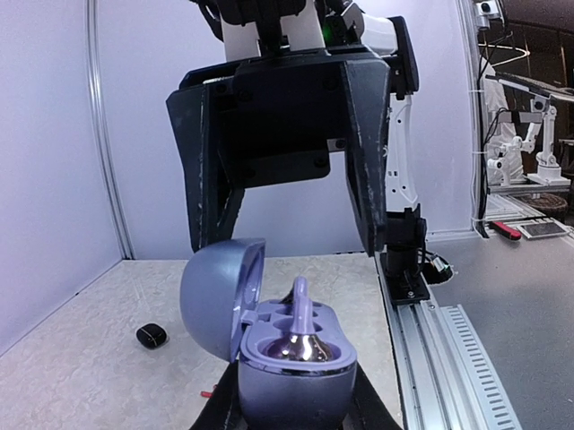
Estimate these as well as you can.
What's the distance to the surface at (199, 58) from the camera position?
=> approx. 0.723 metres
Tell me how far into the scene the surface at (248, 323) sits, measured from the camera.
=> approx. 0.080 metres
Using depth, how far is the surface at (49, 167) from the surface at (199, 58)?
=> approx. 0.473 metres
Of the surface at (347, 323) and the surface at (55, 223), which lies nearer to the camera?
=> the surface at (347, 323)
Can you tell how far the surface at (49, 167) is from the camera?
=> approx. 0.629 metres
Tell me how far into the scene the surface at (304, 253) sits, measured from the camera.
=> approx. 0.833 metres
Need depth of the surface at (137, 183) from the camera.
=> approx. 0.853 metres
